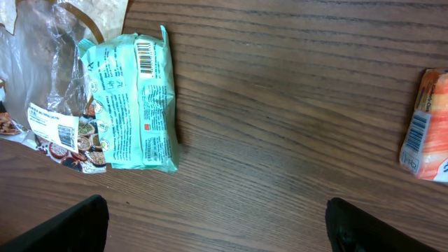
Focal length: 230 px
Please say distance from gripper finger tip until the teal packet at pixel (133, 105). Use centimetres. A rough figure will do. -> I'd put it at 14 centimetres.
